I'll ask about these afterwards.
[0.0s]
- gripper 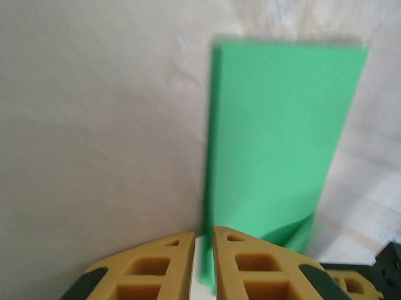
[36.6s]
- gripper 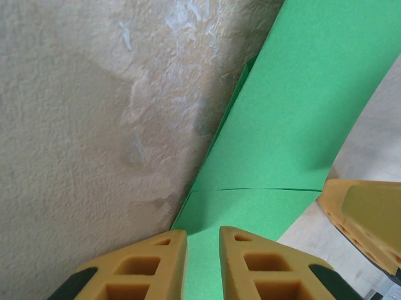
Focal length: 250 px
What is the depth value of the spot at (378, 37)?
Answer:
123mm.
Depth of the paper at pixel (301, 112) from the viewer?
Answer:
106mm.
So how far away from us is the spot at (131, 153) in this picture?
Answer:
70mm.
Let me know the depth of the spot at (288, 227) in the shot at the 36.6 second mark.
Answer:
138mm.
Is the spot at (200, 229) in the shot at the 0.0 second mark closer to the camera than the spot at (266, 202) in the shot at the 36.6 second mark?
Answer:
Yep.
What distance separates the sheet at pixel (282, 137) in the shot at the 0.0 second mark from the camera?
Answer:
107mm.
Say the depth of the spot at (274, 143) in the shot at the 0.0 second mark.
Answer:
105mm.
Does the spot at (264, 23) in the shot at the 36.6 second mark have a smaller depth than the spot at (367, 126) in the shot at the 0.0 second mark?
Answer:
Yep.
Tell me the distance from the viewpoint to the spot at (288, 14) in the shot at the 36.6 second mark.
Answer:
85mm.
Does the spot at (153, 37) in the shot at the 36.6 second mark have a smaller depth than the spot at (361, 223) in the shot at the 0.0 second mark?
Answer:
Yep.
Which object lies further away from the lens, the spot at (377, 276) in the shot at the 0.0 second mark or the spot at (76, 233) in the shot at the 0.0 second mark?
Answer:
The spot at (377, 276) in the shot at the 0.0 second mark.
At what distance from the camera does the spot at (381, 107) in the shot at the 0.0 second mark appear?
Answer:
177mm.
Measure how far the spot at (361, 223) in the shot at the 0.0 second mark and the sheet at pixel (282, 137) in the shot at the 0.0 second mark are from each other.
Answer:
252mm.
